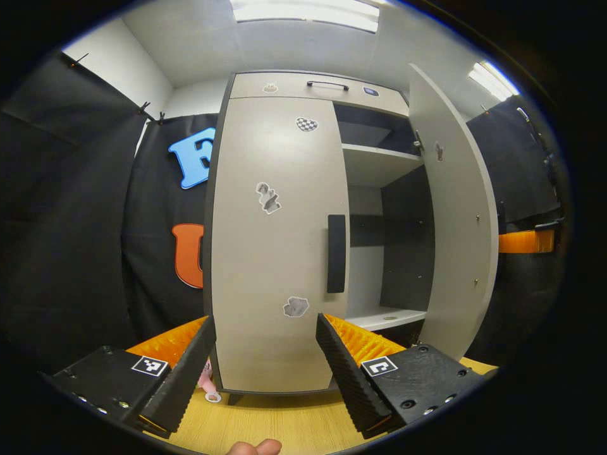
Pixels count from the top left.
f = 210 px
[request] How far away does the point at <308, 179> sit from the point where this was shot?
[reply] 14 inches
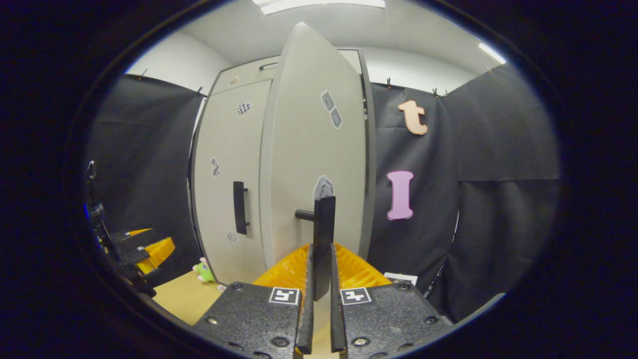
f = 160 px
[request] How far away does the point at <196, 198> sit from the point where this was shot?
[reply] 15 inches
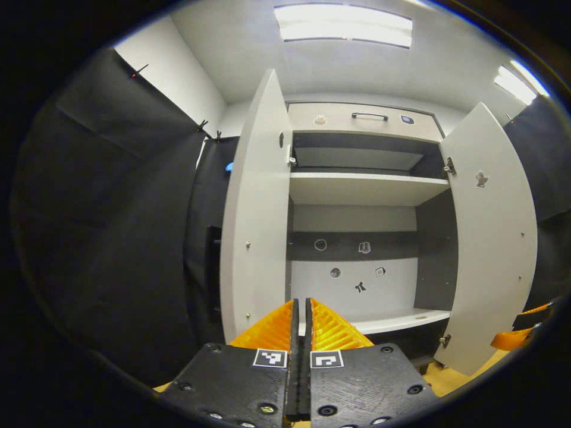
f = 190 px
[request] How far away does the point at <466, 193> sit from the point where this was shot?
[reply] 12 inches
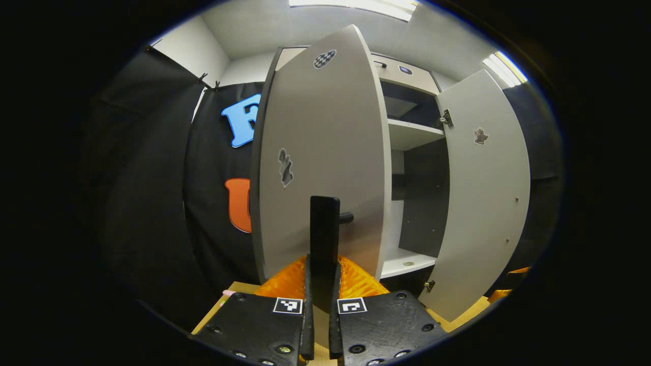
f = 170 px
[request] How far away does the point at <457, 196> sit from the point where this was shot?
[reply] 12 inches
